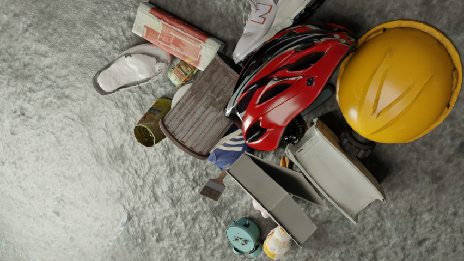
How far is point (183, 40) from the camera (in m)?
1.099
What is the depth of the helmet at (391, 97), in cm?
86.6
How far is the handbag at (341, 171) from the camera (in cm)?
99.4
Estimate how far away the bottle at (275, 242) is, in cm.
123.4
